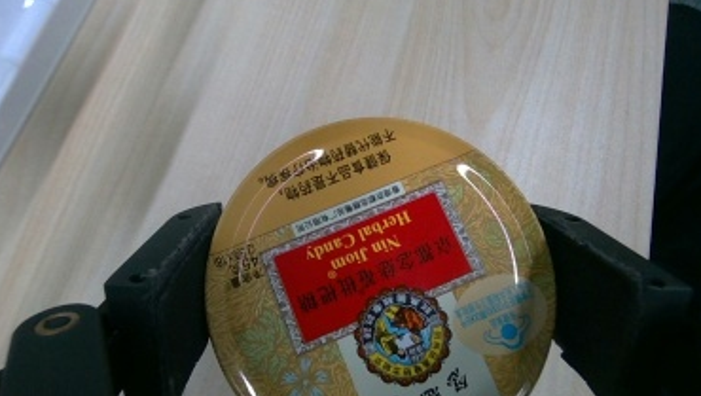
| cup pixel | not found |
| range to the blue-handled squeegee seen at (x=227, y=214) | not in the image |
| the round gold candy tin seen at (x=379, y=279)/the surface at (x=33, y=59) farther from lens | the surface at (x=33, y=59) |
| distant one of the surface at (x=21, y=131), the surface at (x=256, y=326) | the surface at (x=21, y=131) |
